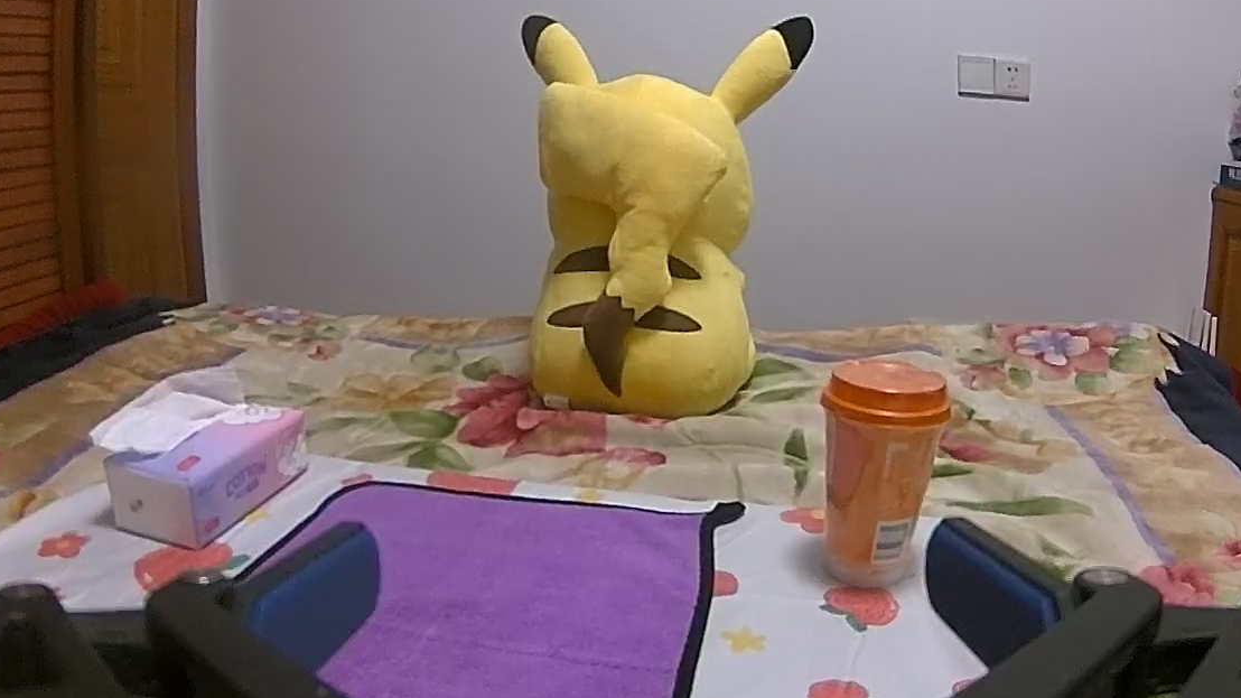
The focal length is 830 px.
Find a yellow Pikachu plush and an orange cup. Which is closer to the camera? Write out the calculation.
Yellow Pikachu plush: at (643, 161), depth ≈ 79.0 cm
Orange cup: at (886, 409), depth ≈ 47.6 cm
Depths: 47.6 < 79.0
Closer: orange cup
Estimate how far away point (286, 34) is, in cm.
185.7
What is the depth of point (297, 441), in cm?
63.1
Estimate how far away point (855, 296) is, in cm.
184.8
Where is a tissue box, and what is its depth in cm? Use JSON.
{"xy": [183, 495], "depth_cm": 49.2}
